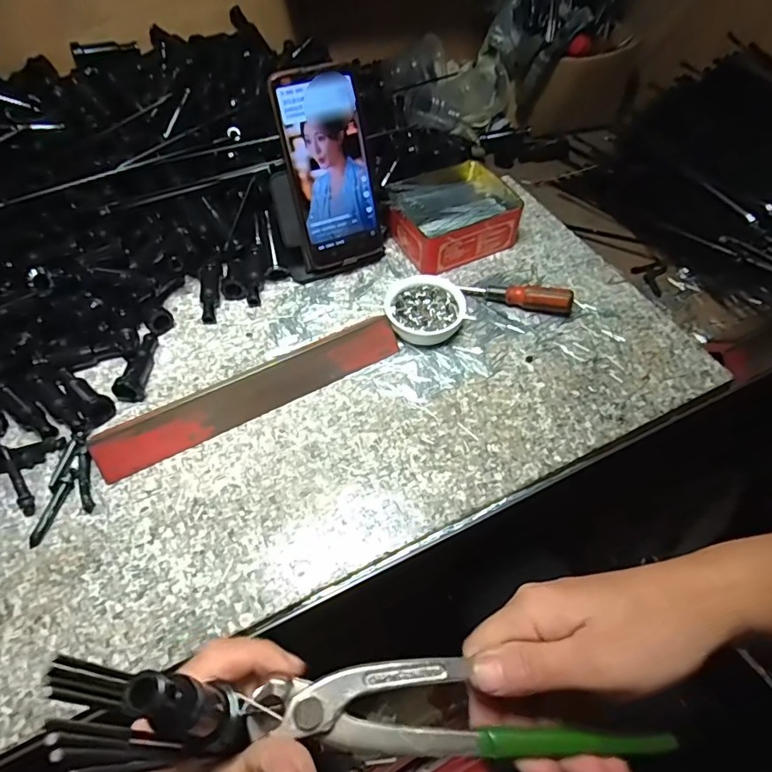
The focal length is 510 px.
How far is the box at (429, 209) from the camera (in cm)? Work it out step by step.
Edges: (393, 239), (517, 194)
Physical size across the view: about 14.0 cm
Size in the image = sqrt((517 - 393)^2 + (239 - 194)^2) = 132 px
Depth = focal length * physical size / size in the image = 510 * 14.0 / 132 = 54.1 cm
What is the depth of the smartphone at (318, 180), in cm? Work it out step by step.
Edges: (307, 66), (348, 264)
Physical size across the view: about 18.7 cm
Size in the image = sqrt((348 - 307)^2 + (264 - 66)^2) = 202 px
Depth = focal length * physical size / size in the image = 510 * 18.7 / 202 = 47.2 cm
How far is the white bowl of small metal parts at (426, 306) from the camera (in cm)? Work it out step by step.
Edges: (384, 309), (466, 309)
Physical size across the view: about 7.7 cm
Size in the image = 466 - 384 = 82 px
Depth = focal length * physical size / size in the image = 510 * 7.7 / 82 = 47.9 cm
